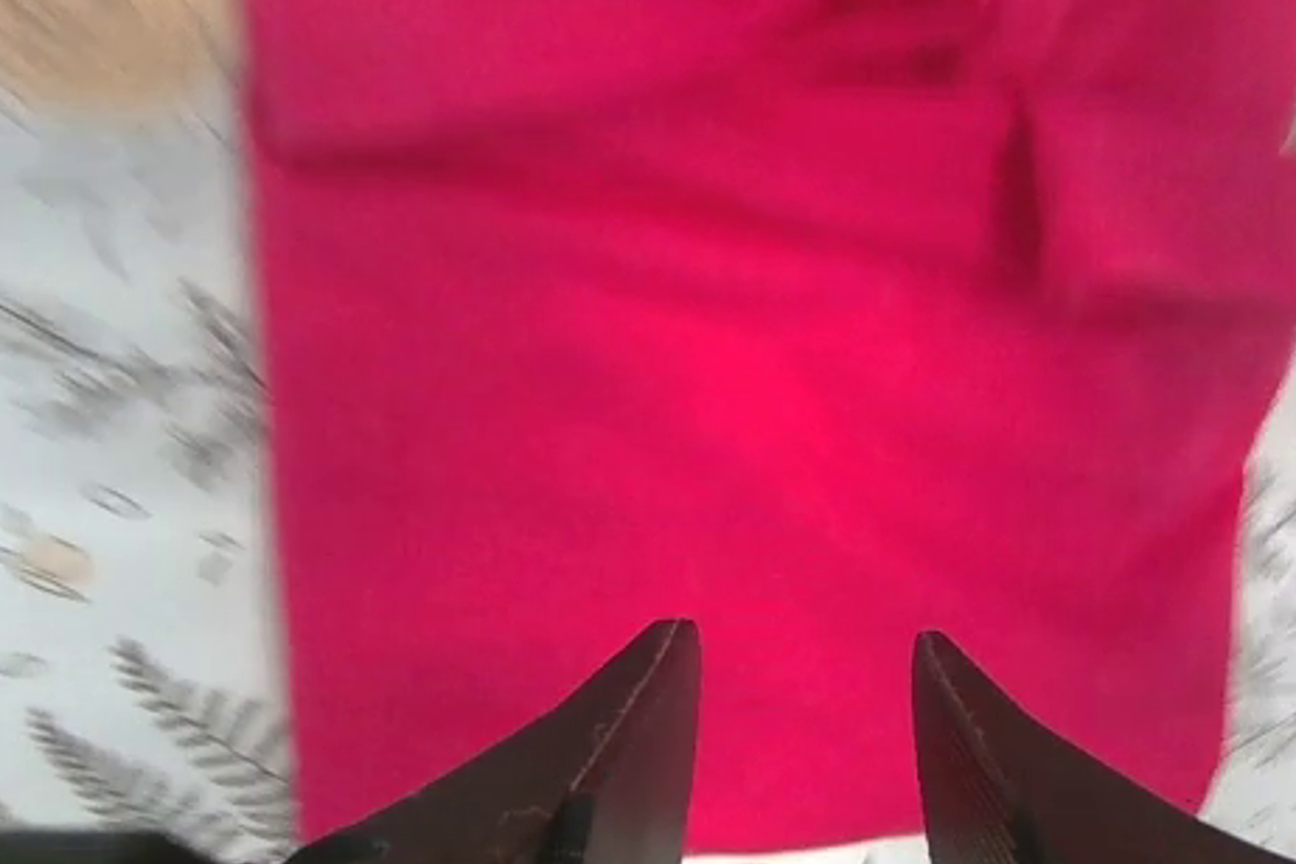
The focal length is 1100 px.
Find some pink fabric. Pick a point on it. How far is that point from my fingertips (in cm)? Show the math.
Where the fingertips would meet: pixel (795, 654), depth: about 14.9 cm
Pink fabric: pixel (800, 245), depth: about 19.9 cm
Forward = object depth - fingertip depth = 19.9 - 14.9 = 5.0 cm
Right of the fingertips: about 0.1 cm
Down from the fingertips: about -6.8 cm
Distance = sqrt(forward^2 + right^2 + down^2) = sqrt(5.0^2 + 0.1^2 + (-6.8)^2) = 8.4 cm
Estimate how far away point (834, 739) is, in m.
0.247
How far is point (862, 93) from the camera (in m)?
0.189
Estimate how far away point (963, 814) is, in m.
0.099
